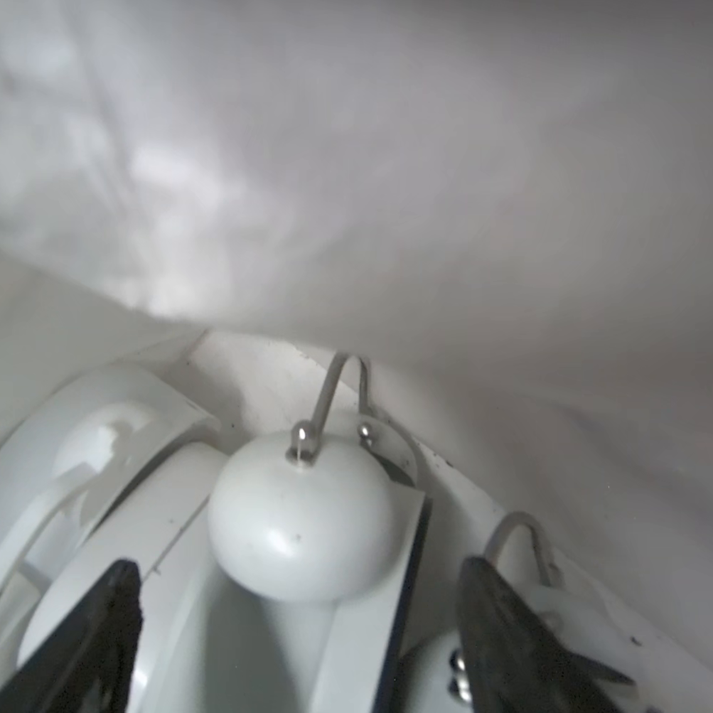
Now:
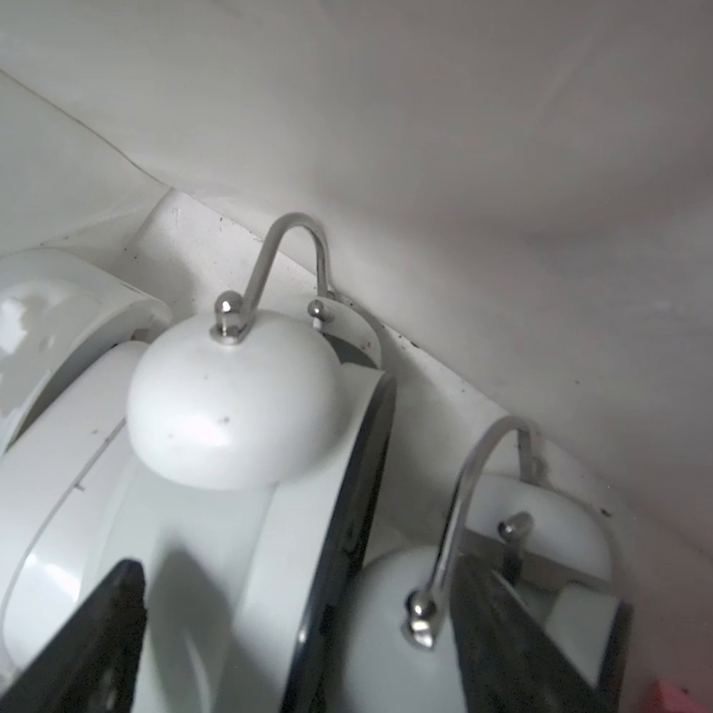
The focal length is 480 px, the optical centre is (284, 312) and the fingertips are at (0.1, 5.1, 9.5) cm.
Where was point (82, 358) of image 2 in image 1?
[148, 468]
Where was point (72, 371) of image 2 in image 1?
[138, 479]
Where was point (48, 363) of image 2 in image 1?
[124, 477]
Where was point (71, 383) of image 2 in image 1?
[135, 489]
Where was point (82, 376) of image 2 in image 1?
[145, 482]
